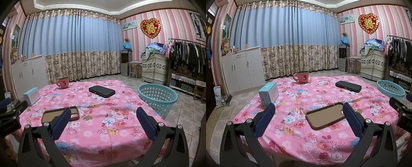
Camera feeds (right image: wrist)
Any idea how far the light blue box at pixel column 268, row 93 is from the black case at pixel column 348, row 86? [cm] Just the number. 40
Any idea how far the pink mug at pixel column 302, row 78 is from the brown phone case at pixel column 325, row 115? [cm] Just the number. 32
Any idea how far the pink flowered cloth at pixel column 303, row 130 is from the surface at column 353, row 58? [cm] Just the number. 274
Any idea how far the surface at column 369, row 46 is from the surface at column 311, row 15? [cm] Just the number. 216
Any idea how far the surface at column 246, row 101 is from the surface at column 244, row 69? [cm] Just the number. 65
